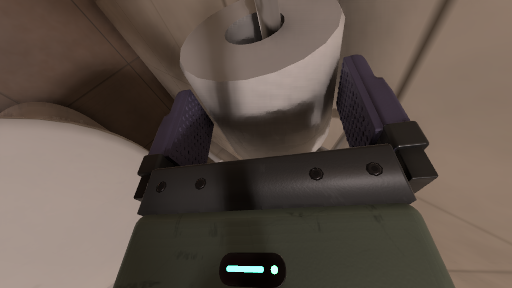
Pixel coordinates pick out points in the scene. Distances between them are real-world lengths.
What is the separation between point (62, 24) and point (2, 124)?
47.9cm

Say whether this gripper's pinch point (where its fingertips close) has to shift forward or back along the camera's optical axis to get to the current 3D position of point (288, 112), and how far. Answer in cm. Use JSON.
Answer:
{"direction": "back", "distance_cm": 2.1}

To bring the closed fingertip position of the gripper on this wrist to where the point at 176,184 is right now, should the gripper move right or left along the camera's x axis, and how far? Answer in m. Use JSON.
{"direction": "left", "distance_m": 0.039}

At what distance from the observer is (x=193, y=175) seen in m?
0.074

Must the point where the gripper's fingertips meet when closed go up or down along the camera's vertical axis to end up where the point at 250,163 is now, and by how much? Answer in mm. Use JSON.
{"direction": "down", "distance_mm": 40}

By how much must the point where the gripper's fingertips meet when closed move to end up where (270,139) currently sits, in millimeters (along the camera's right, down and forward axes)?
(3, 30, -1)

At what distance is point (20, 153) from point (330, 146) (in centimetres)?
43.5

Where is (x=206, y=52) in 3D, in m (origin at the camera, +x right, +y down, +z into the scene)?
(-0.030, -0.056, 0.112)

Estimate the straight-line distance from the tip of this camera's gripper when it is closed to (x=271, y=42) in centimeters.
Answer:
3.5

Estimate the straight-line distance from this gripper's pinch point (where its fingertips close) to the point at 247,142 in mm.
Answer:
35

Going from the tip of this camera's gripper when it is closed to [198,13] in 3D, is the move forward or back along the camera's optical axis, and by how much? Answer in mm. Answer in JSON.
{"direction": "forward", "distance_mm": 132}

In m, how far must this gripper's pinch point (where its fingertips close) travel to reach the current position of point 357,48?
0.096

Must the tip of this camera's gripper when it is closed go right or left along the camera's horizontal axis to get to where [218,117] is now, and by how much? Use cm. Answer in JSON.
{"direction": "left", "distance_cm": 3.2}

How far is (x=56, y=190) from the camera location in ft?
0.949

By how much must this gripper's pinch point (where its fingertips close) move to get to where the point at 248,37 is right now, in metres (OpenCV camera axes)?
(-0.013, -0.048, 0.011)

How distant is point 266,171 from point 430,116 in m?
0.173

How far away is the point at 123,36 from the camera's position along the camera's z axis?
612mm

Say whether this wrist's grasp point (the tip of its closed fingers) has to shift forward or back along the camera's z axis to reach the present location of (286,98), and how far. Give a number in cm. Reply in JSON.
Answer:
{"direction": "back", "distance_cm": 3.0}

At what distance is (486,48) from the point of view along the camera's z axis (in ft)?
0.351

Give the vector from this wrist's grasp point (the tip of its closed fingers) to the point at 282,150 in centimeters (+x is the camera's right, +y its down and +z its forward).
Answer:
(1.3, 3.8, 1.1)
